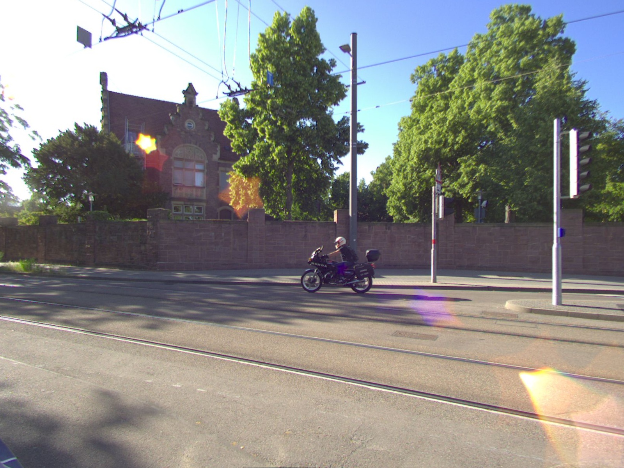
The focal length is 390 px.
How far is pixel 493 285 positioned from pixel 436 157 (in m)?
22.0

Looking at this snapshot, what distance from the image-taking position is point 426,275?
1625 centimetres

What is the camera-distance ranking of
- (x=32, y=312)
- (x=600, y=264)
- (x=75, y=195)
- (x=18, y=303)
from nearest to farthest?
(x=32, y=312)
(x=18, y=303)
(x=600, y=264)
(x=75, y=195)

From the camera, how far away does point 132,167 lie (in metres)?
30.3

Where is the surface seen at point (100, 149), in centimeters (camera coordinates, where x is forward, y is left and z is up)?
(2658, 1495, 581)

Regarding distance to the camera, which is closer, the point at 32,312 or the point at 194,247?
the point at 32,312

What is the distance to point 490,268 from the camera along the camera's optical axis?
17.9 metres

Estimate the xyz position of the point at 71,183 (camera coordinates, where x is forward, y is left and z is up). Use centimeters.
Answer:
(2493, 1606, 330)

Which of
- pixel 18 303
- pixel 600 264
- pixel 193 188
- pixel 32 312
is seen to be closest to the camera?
pixel 32 312

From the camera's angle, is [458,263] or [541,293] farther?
[458,263]

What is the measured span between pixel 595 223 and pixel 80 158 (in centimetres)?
2954

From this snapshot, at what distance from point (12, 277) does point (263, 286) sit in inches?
468

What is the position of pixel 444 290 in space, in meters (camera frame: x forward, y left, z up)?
(12.92, -4.25, -1.77)

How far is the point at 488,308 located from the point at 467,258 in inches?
385

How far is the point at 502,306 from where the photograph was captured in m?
9.26

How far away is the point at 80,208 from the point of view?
30.3m

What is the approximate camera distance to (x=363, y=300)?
403 inches

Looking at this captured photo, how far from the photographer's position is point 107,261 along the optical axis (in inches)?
743

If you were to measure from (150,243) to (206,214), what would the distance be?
82.1 feet

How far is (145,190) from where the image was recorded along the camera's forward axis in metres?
28.3

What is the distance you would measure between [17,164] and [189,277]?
53.0 ft

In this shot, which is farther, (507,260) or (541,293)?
(507,260)

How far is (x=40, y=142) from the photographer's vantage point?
25840 mm
